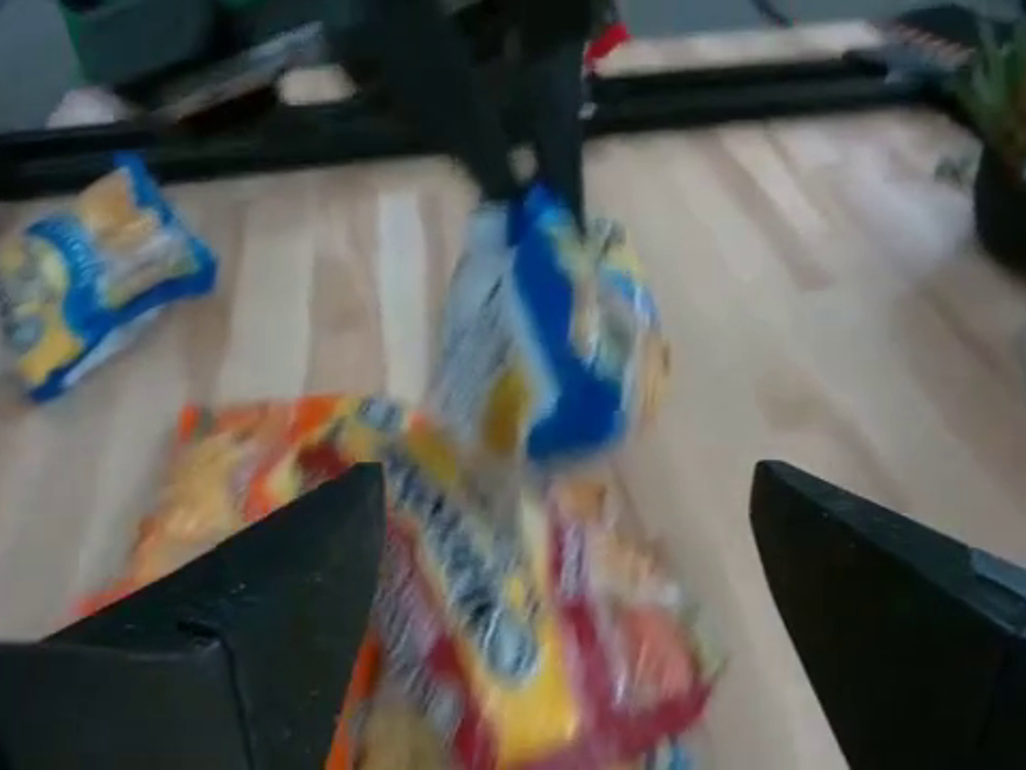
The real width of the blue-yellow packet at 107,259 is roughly 10.7 cm.
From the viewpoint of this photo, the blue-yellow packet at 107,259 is 37.3 cm away.
